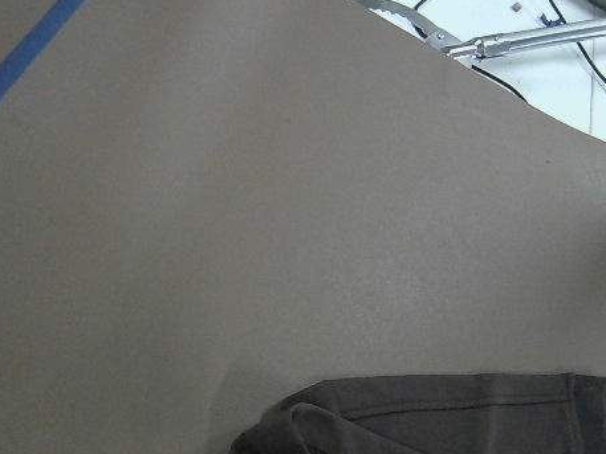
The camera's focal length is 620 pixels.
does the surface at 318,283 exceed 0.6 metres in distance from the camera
no
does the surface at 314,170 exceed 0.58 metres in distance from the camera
no
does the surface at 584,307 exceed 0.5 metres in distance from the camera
no
